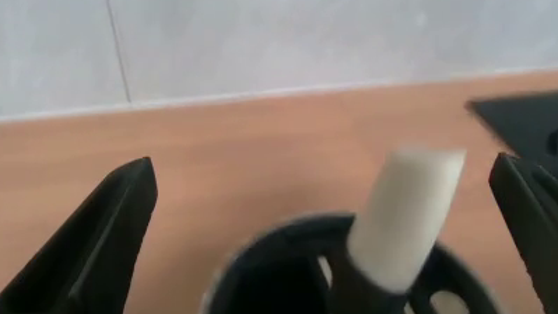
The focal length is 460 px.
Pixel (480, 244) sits 0.515 metres from the camera.
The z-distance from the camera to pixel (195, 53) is 0.676 metres.
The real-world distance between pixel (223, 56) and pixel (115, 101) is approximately 0.174 metres.
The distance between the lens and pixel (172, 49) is 0.663 metres.
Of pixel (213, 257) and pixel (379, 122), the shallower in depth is pixel (213, 257).
